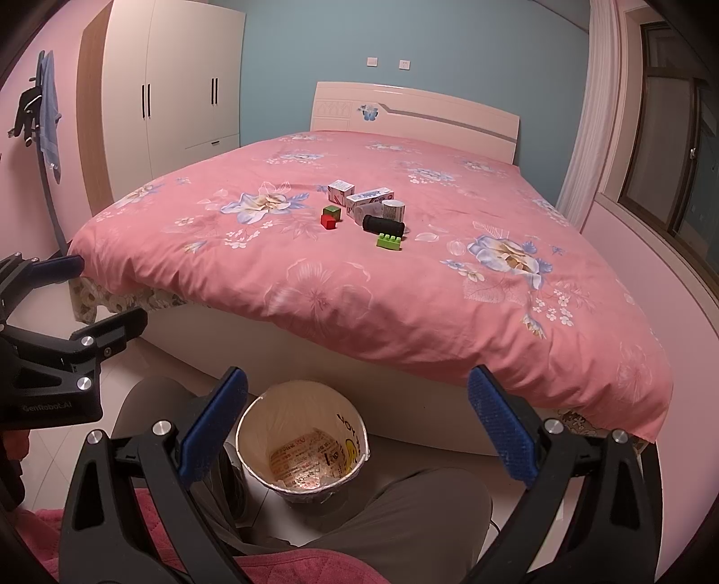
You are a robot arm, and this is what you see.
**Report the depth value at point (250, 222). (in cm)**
The camera is separated from point (250, 222) by 54.6 centimeters.

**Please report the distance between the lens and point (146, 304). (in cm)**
Point (146, 304) has a depth from the camera of 54.5 centimeters.

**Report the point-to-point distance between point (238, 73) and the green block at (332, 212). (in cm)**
From point (238, 73) to the green block at (332, 212) it is 271.3 centimeters.

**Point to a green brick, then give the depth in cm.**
(389, 241), 49.8 centimeters

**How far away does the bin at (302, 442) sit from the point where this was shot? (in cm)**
Along the camera's viewing axis, the bin at (302, 442) is 69.1 centimeters out.

